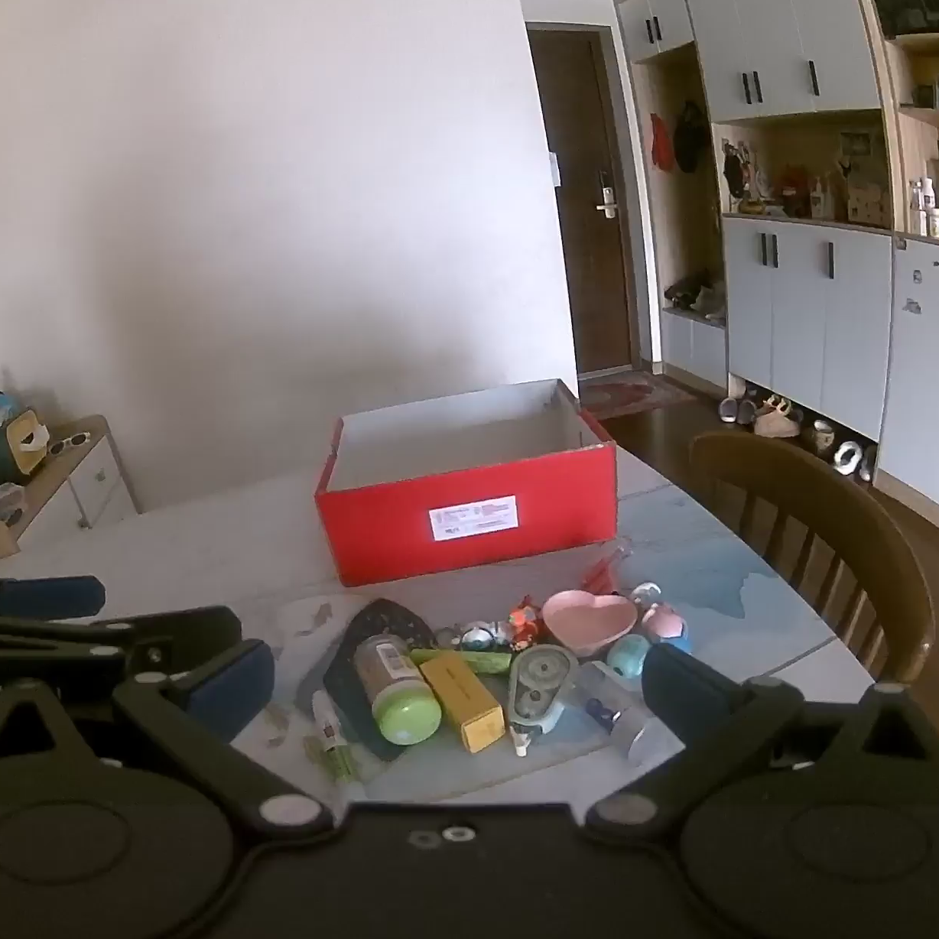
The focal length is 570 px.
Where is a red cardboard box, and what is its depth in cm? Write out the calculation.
Pixel: (504, 472)
Endpoints: (317, 506), (615, 453)
Apparent span = √((615 - 317)² + (506 - 453)²) = 303 px
True span ≈ 26.2 cm
Distance from the camera = focal length × true span / apparent span = 570 × 26.2 / 303 = 49.3 cm
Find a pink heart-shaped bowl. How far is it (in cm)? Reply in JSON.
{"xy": [585, 621], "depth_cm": 42.2}
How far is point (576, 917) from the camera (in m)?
0.04
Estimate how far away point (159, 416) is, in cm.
126.2
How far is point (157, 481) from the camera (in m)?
1.33
